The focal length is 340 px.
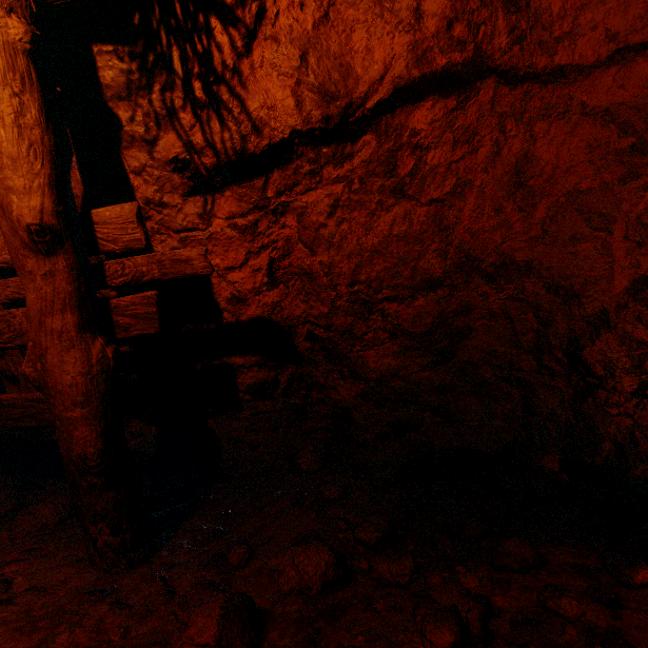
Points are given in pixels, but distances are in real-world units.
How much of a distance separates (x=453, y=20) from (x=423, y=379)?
2.09 metres

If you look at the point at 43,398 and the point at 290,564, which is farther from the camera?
the point at 43,398

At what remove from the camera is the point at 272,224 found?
87.1 inches

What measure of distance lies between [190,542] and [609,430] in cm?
283

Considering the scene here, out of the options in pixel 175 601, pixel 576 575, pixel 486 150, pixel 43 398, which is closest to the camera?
pixel 576 575

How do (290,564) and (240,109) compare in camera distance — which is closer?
(290,564)

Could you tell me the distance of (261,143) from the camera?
201 cm

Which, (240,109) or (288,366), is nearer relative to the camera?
(240,109)

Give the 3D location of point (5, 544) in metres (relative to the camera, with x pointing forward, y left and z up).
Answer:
(2.26, 2.11, -1.46)

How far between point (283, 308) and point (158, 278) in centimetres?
86

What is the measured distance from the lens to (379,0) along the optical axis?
1.77m

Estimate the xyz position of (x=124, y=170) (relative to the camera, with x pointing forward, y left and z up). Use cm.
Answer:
(220, 129, 100)

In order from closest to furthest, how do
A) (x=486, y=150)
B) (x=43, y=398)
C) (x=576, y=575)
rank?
(x=576, y=575)
(x=486, y=150)
(x=43, y=398)

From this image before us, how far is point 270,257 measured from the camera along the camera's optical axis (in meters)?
2.29

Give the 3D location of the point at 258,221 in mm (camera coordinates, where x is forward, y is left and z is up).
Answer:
(2194, 423, 667)

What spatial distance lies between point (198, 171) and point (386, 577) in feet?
8.44

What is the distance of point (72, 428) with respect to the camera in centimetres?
179

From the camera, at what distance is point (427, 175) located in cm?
197

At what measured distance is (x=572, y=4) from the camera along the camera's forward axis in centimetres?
177

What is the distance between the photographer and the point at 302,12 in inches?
70.4

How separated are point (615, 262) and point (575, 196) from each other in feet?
1.57

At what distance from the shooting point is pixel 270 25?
1.77 metres

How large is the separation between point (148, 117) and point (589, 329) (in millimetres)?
3093
